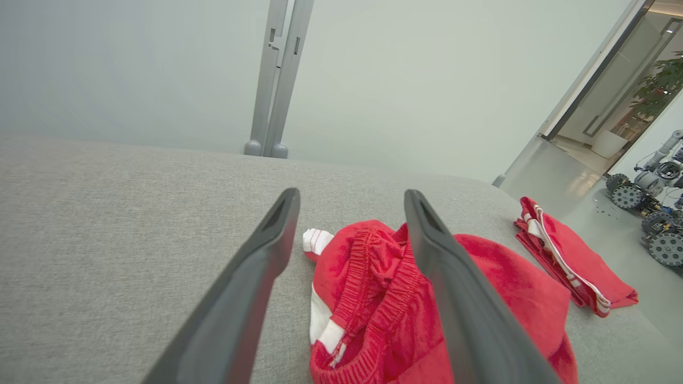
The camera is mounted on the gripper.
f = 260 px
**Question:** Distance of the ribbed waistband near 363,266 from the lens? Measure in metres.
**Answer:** 0.206 m.

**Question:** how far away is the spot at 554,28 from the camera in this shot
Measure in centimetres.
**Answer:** 72.4 cm.

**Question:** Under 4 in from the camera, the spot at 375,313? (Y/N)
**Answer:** N.

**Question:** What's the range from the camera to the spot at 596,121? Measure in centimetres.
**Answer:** 353.3 cm.

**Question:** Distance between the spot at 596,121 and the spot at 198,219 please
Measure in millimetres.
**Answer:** 5030 mm.

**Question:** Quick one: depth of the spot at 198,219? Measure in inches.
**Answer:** 9.6 in.

